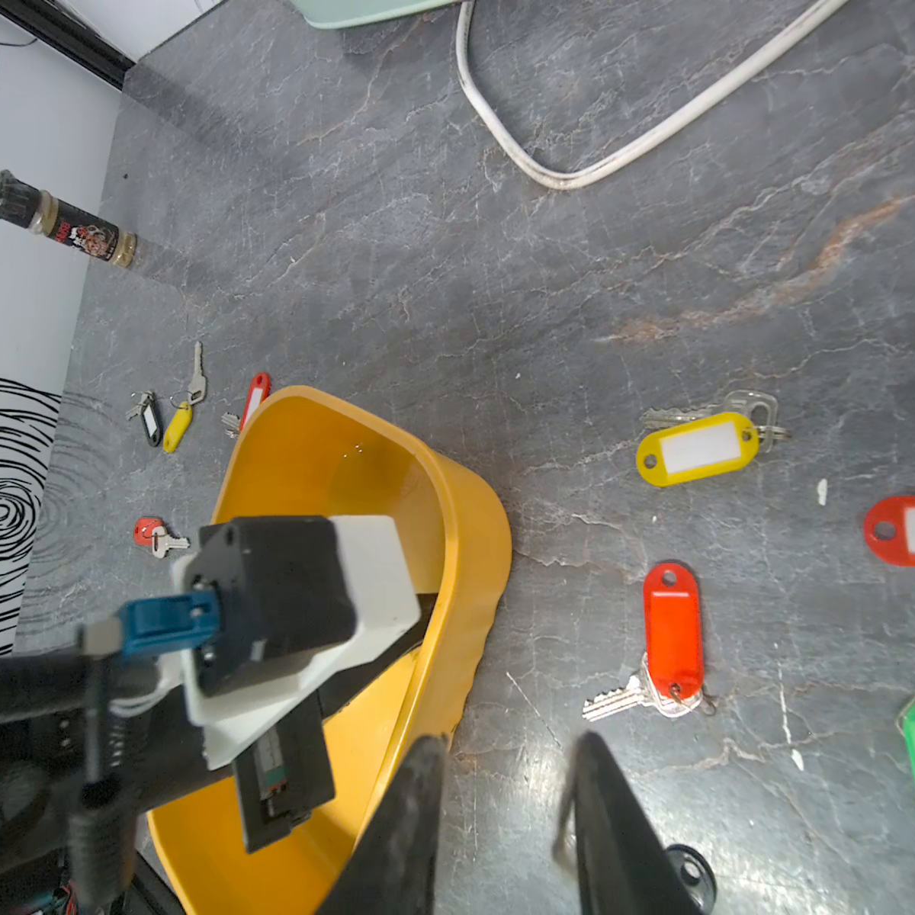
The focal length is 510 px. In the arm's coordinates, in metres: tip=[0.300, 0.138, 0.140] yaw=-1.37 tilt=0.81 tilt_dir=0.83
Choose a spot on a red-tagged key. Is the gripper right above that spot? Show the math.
Red-tagged key: pixel (671, 589)
Going straight down, the gripper lands at: (684, 639)
Offset right in the image ≈ -0.004 m
Offset up in the image ≈ 0.018 m
Image right, in the arm's axes = (cos(yaw), sin(yaw)) = (cos(-1.37), sin(-1.37)) = (0.199, -0.980)
Image up, in the arm's axes = (-sin(yaw), cos(yaw)) = (0.980, 0.199)
Move = offset right * image right + offset up * image up = -0.004 * (0.199, -0.980) + 0.018 * (0.980, 0.199) = (0.017, 0.008) m
Target = tip + move = (0.300, 0.138) + (0.017, 0.008) = (0.317, 0.146) m
Distance to move = sqrt(0.017^2 + 0.008^2) = 0.019 m
Lined up (within 0.02 m)? 0.019 < 0.02, so yes
